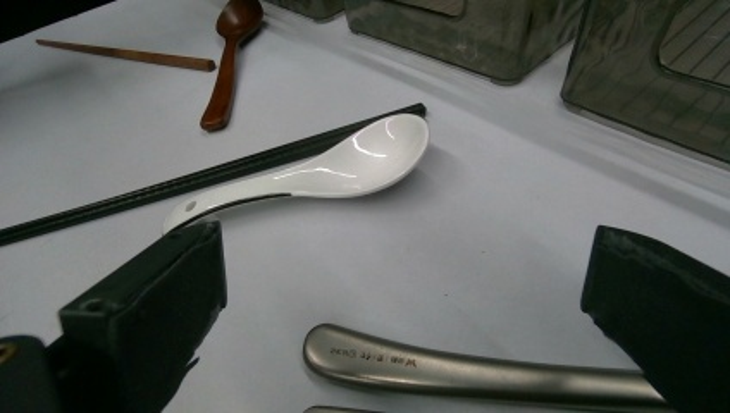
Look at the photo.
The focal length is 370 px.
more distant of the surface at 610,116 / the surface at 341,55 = the surface at 341,55
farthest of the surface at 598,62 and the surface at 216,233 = the surface at 598,62
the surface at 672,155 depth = 6.3 inches
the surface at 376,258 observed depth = 6.0 inches
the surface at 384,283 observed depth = 5.7 inches
